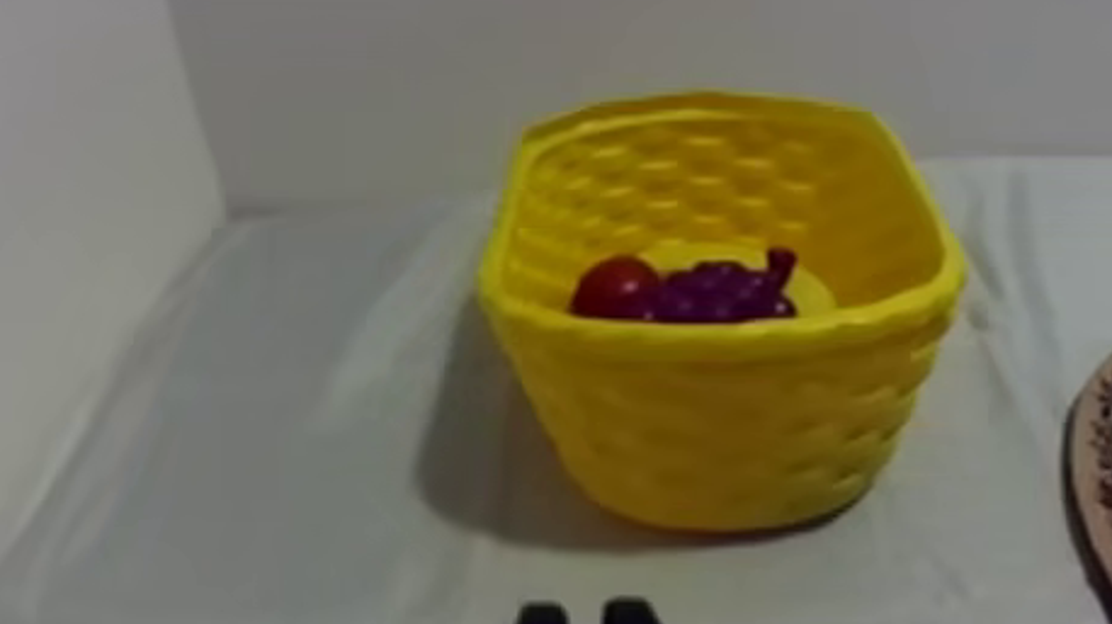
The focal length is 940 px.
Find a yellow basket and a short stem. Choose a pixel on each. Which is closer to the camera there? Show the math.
Yellow basket: at (715, 430), depth ~ 34.4 cm
Short stem: at (785, 263), depth ~ 46.5 cm
Depths: 34.4 < 46.5
Answer: yellow basket
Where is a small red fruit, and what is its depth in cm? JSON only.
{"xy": [613, 287], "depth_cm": 47.2}
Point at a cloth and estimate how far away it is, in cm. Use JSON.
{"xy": [231, 564], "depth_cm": 41.9}
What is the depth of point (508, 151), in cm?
68.6
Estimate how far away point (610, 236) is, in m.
0.517
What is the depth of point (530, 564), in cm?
39.6
